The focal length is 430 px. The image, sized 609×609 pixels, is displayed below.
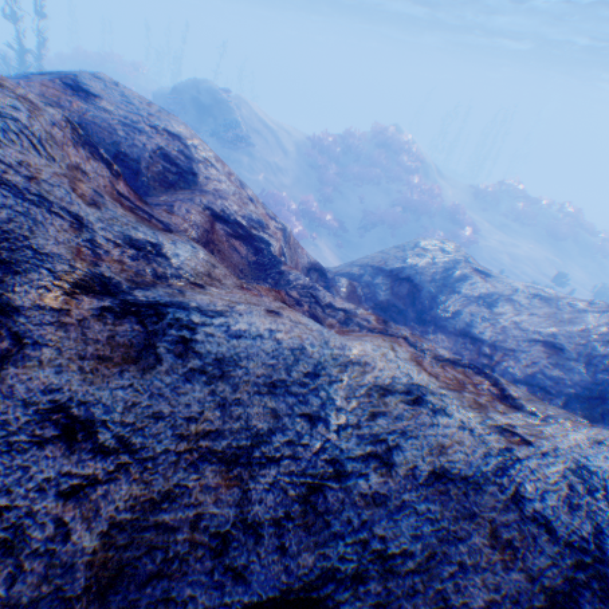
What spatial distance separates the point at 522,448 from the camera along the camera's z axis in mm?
2707

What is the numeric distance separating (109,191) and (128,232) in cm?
62

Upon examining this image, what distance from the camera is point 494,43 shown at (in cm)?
3856

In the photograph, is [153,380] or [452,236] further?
[452,236]

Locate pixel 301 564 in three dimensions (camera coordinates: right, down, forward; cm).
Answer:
(-3, 111, 201)

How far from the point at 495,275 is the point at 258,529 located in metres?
8.29

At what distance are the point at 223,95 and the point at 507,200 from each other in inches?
671

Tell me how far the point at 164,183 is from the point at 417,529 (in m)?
3.81

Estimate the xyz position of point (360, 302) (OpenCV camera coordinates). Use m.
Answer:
(0.86, -0.08, 7.00)

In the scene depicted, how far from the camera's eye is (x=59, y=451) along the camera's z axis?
1753 millimetres

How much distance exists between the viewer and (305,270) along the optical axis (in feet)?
20.6

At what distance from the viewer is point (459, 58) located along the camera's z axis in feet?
175

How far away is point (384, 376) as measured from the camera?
2.72 metres

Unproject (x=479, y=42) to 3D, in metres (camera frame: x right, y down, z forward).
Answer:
(16.45, -24.94, 39.50)

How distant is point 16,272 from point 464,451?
2.47m

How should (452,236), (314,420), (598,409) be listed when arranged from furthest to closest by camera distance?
(452,236) > (598,409) > (314,420)

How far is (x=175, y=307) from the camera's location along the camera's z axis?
2378mm

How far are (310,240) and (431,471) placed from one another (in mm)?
15648

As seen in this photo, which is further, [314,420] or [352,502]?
[314,420]

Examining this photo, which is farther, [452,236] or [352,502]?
[452,236]

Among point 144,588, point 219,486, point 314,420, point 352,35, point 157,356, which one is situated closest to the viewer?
point 144,588

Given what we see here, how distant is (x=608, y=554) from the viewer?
220 centimetres

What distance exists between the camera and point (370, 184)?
21.6 meters
